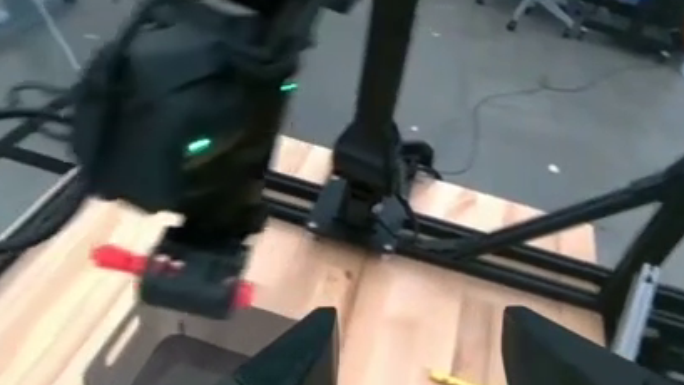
Q: Is the camera closer to pixel (438, 154) than to pixel (601, 278)? True or false?
A: false
Q: how far apart pixel (278, 94) and pixel (525, 188)
In metres, please. Roughly is fine. Just the number.
A: 2.2
Q: Quick one: depth of pixel (67, 29) (metres)? Roughly is fine. Just the number.
A: 2.8
Q: What is the Euclidean distance between pixel (438, 154) and pixel (544, 156) (metres)? Roughly is fine. Just the number.
A: 0.5
Q: How far is pixel (462, 92) from where the picture was taken (metres)? Roughly is fine. Just the number.
A: 2.9
Q: Pixel (525, 188) nearer to the lens than pixel (278, 94)? True or false?
A: false
Q: Estimate the distance between the camera and pixel (544, 156). In metres, please. Roughly is fine. Just the number.
A: 2.5
